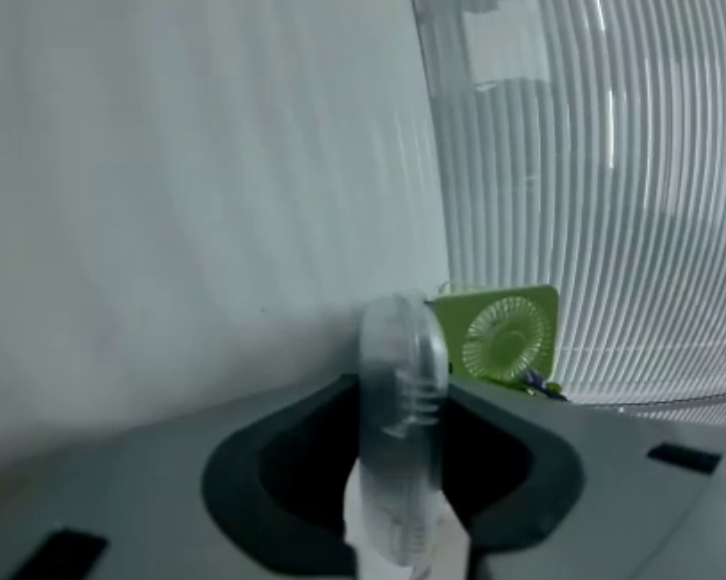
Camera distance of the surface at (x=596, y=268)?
~33.1 centimetres
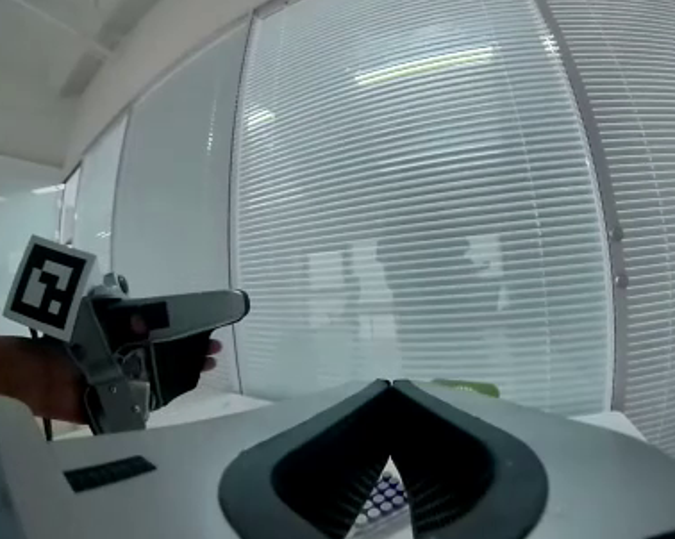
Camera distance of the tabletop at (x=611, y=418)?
~37.0 centimetres
